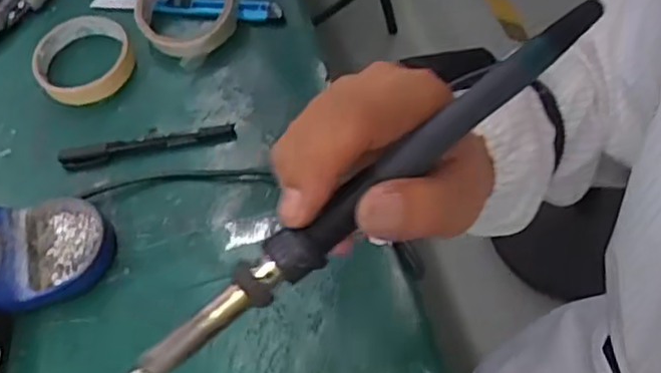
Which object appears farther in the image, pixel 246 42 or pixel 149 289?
pixel 246 42

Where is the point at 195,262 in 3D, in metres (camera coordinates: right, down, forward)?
(-0.096, 0.054, 0.502)

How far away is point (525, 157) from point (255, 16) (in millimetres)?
336

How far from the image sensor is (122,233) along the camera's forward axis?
52.4cm

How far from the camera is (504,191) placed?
348 mm

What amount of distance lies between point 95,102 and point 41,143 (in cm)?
5.4

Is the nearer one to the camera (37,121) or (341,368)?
(341,368)

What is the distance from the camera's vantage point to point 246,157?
543mm

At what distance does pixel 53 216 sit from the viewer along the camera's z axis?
1.720ft

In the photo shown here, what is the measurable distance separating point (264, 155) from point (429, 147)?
0.941 feet

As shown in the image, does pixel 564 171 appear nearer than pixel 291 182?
No

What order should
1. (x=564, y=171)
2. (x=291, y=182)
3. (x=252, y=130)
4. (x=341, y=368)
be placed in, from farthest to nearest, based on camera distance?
(x=252, y=130) > (x=341, y=368) > (x=564, y=171) > (x=291, y=182)

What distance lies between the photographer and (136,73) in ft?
1.951

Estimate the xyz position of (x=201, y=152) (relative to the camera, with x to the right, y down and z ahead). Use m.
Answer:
(-0.100, -0.026, 0.549)

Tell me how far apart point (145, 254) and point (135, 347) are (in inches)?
2.69

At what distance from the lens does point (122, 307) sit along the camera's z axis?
492 mm

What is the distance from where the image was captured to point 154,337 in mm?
484

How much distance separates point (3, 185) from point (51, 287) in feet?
0.409

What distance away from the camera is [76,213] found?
52.3 cm

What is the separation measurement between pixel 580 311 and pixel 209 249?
294mm

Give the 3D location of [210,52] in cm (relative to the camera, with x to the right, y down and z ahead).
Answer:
(-10.2, -11.3, 60.2)

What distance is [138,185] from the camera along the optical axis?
540 millimetres

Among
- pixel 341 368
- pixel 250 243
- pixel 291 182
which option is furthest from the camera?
pixel 250 243
